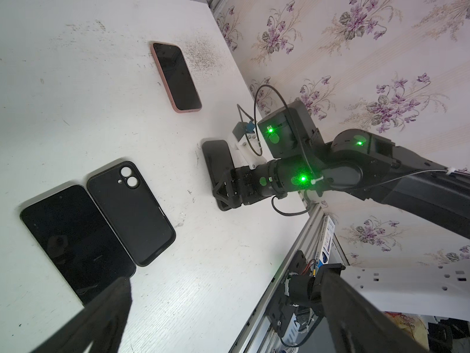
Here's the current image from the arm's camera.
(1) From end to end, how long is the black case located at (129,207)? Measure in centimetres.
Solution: 15.1 cm
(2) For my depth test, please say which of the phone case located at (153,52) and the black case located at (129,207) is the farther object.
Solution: the phone case
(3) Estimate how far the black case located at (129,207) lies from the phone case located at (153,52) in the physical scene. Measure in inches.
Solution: 12.2 in
